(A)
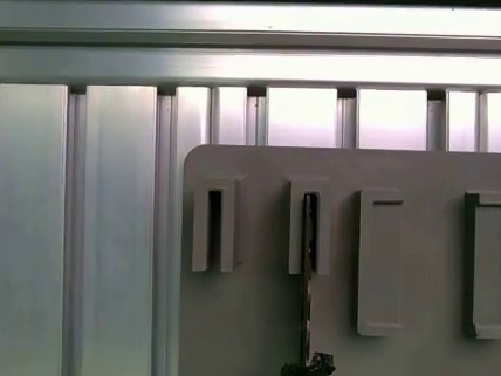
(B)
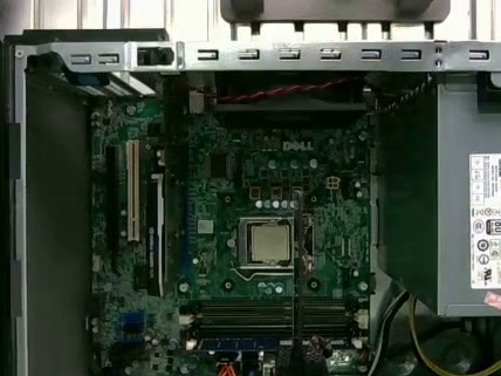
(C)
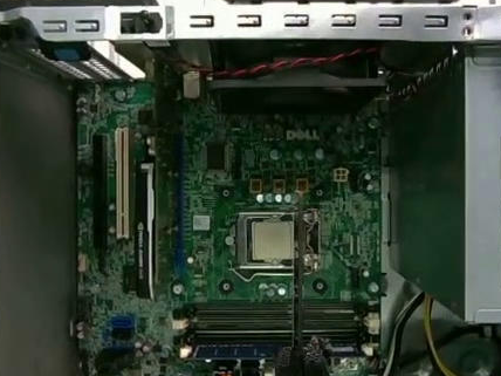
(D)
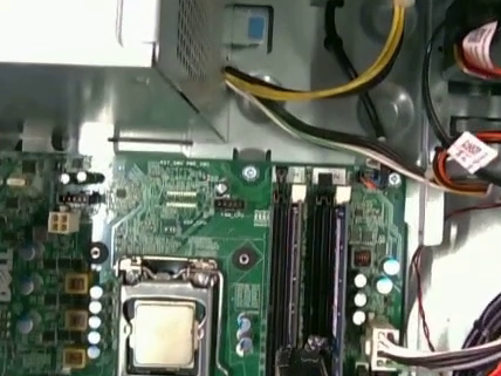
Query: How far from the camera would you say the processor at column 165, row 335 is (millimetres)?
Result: 230 millimetres
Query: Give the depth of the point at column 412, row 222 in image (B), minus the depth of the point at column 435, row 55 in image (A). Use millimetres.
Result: 109 millimetres
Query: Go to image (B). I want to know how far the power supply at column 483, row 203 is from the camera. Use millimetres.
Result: 260 millimetres
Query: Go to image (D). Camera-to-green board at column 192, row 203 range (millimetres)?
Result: 237 millimetres
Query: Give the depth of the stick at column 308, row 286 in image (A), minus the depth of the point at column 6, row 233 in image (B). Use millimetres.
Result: -74 millimetres
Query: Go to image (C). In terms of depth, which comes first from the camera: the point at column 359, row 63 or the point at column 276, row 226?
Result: the point at column 359, row 63
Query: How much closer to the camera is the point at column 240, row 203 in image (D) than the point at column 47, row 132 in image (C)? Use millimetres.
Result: 93 millimetres
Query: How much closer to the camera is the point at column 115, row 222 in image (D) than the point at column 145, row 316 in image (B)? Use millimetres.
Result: 172 millimetres
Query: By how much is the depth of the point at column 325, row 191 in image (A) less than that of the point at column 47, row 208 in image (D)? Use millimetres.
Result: 67 millimetres
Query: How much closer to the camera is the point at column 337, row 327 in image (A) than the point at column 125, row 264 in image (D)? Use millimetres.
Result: 38 millimetres
